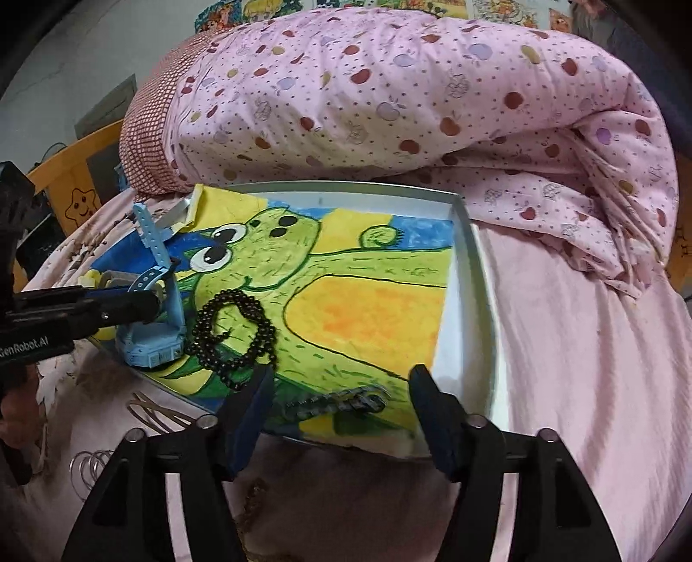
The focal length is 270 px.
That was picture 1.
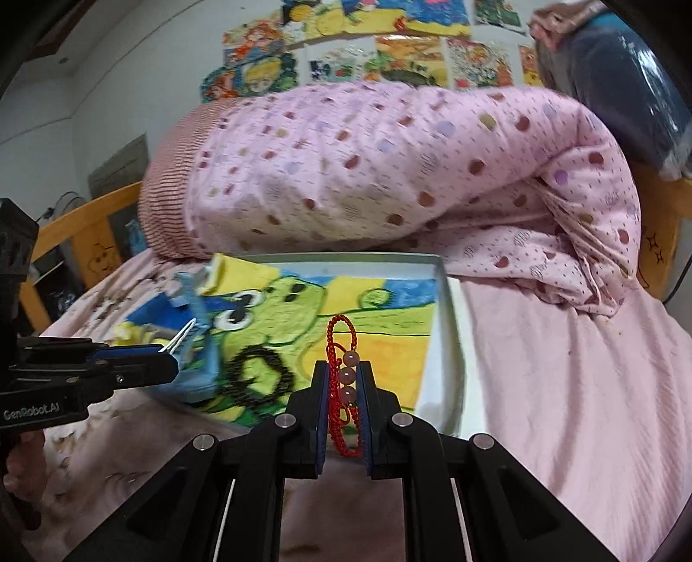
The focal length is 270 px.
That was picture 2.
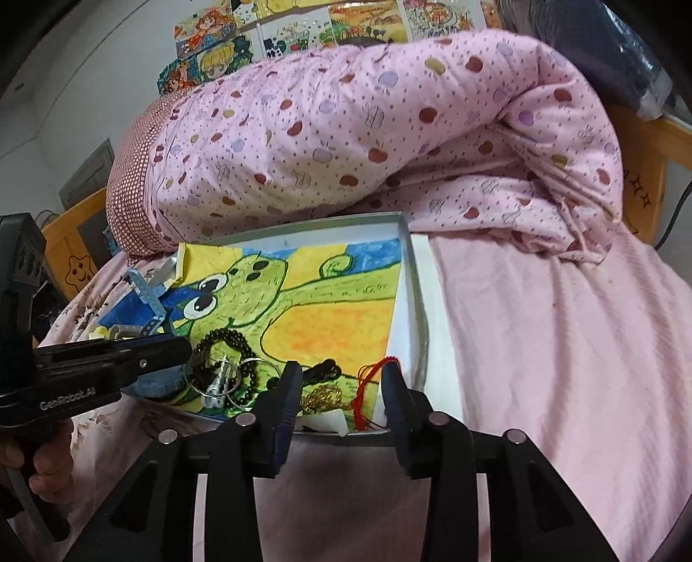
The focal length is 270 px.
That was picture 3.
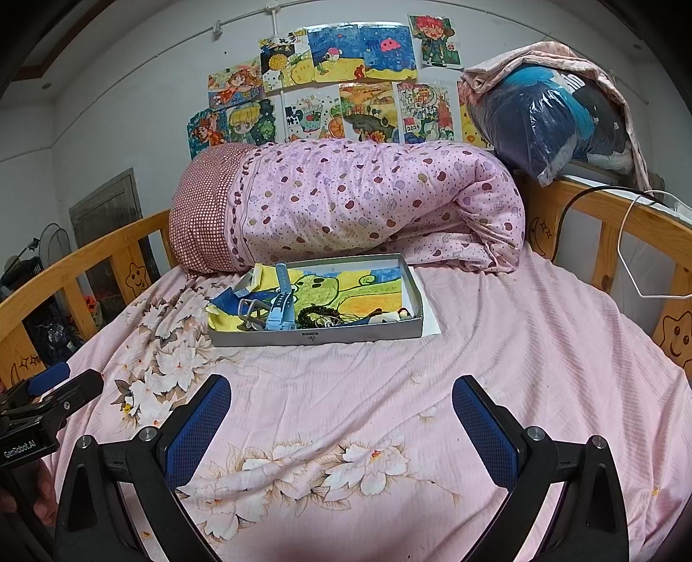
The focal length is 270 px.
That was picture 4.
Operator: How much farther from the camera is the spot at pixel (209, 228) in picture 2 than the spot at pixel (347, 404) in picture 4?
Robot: 0.090 m
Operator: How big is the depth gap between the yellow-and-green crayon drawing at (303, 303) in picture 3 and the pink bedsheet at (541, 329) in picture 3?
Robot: 0.094 m
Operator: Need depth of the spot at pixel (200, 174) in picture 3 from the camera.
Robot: 0.288 m
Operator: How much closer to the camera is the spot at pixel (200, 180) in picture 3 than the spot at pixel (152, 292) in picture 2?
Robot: 0.127 m
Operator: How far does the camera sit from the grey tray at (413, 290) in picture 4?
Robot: 0.454 m
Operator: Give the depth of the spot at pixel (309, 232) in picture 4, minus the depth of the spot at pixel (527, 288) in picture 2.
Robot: 0.282 m
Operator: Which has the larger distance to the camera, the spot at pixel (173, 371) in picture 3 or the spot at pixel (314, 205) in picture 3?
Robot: the spot at pixel (314, 205) in picture 3
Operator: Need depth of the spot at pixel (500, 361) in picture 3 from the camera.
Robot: 0.158 m
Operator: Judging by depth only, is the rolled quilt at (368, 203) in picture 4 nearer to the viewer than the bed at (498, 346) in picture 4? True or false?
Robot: false
